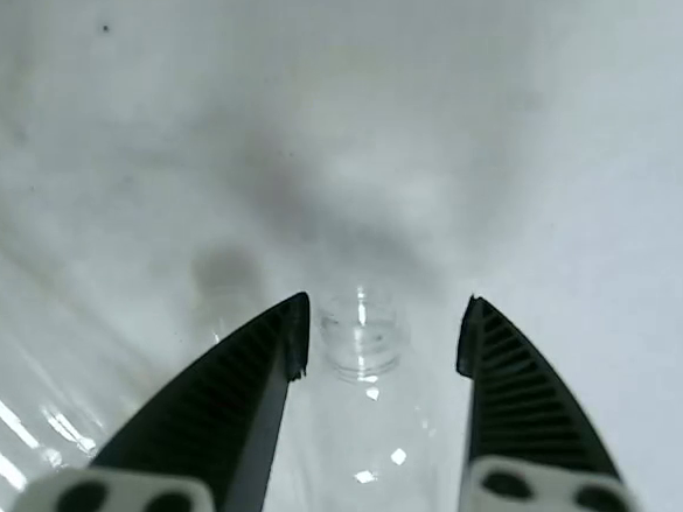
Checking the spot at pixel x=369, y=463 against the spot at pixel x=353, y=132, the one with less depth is the spot at pixel x=353, y=132.
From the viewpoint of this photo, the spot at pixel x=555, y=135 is 13.6 cm away.
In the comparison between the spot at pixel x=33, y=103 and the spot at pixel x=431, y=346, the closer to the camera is the spot at pixel x=33, y=103.
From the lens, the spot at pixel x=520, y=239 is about 14.8 cm away.
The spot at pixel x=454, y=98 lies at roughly 13.3 cm from the camera.
